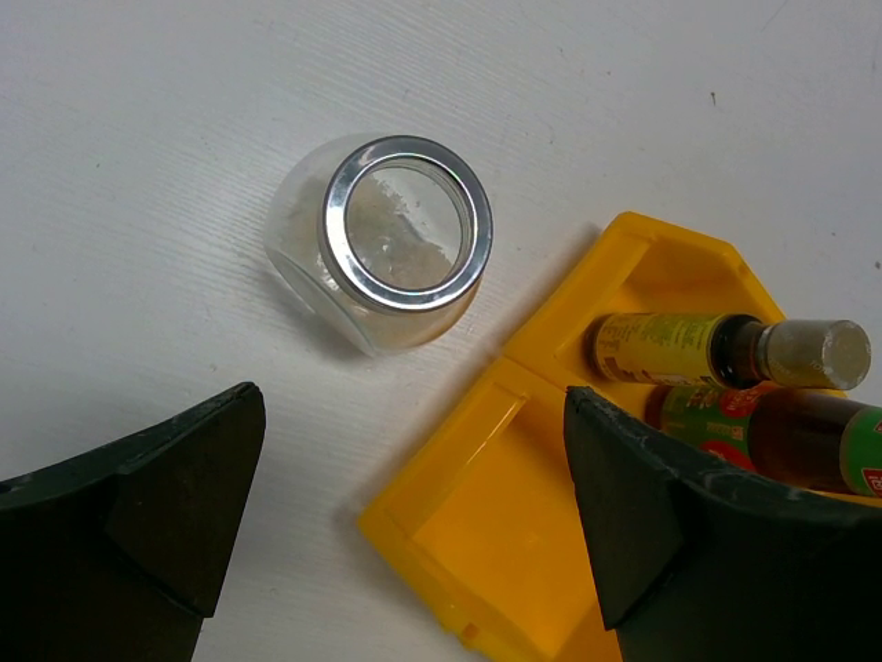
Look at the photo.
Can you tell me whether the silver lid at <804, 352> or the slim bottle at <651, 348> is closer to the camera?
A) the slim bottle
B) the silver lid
B)
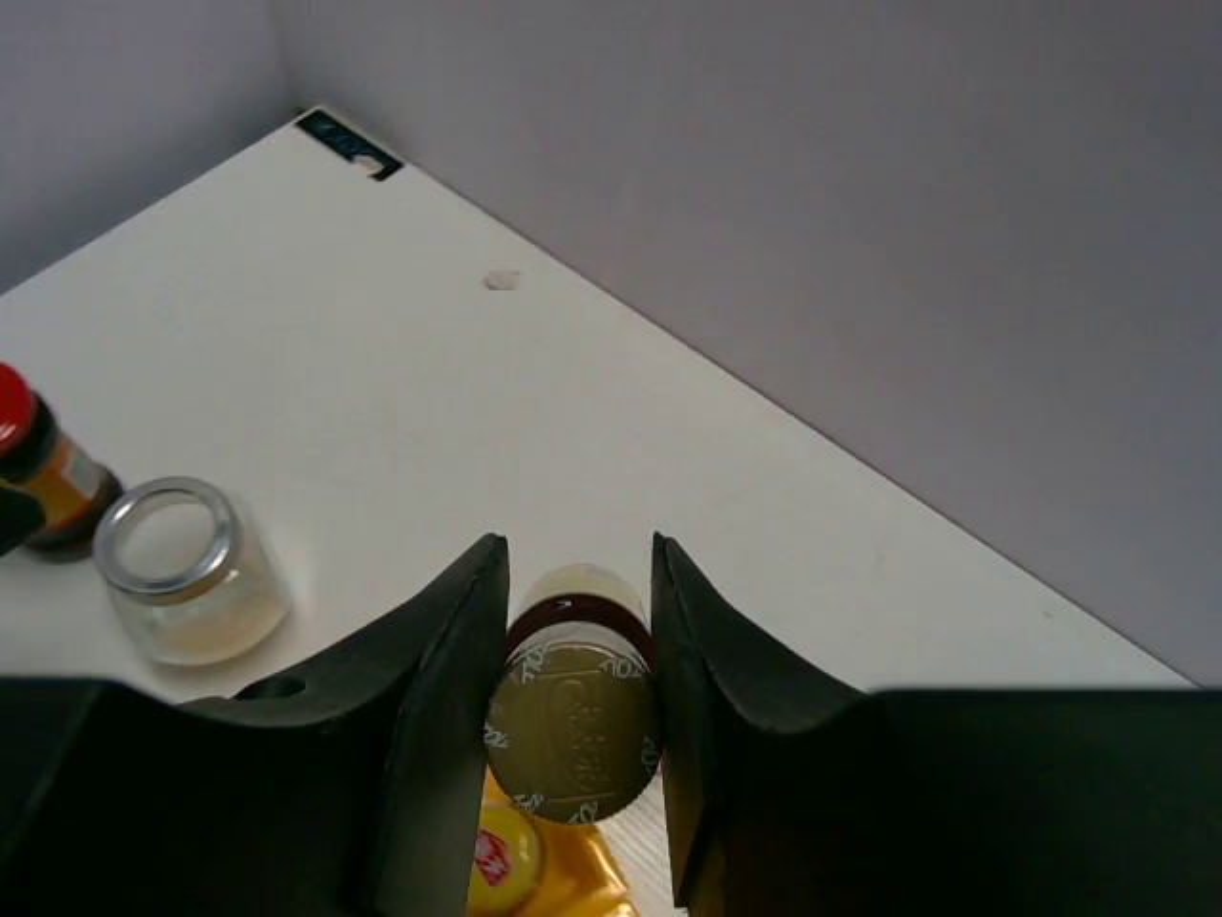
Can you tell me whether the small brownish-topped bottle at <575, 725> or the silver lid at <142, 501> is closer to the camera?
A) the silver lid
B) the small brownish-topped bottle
B)
